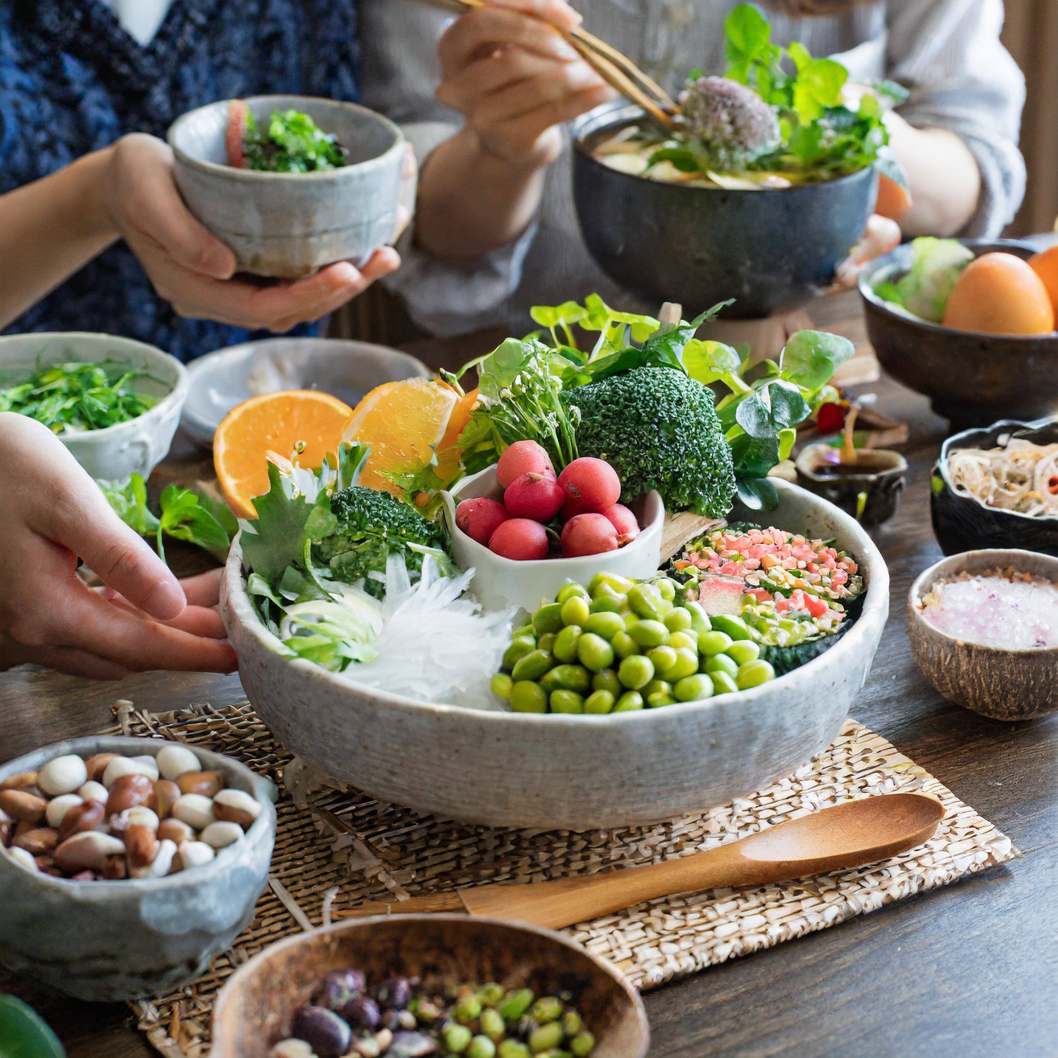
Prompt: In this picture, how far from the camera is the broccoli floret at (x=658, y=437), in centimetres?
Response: 69.3 centimetres

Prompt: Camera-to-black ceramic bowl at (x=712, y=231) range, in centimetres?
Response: 93.8 centimetres

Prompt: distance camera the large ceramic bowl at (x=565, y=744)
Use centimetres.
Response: 59.4 centimetres

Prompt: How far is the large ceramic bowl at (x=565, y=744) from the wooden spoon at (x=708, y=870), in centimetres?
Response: 8.5 centimetres

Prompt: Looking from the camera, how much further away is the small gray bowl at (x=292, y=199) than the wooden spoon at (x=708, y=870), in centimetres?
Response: 20.6 centimetres

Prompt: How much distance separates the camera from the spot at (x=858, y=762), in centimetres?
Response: 69.5 centimetres

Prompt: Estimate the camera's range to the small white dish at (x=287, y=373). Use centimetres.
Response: 98.8 centimetres

